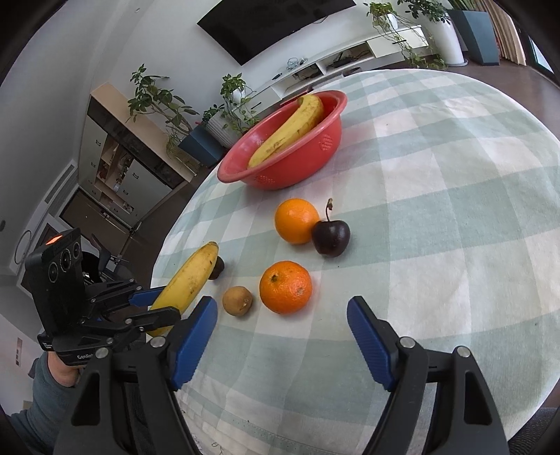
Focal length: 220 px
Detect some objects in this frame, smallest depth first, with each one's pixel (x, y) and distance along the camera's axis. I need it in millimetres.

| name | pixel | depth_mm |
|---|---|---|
| orange fruit | [285, 287] | 140 |
| dark cherry | [330, 238] | 151 |
| orange fruit | [295, 219] | 170 |
| red plastic basket | [291, 166] | 207 |
| green potted plant | [149, 99] | 1615 |
| white planter | [237, 95] | 1784 |
| white planter | [218, 126] | 2031 |
| blue planter | [200, 144] | 2250 |

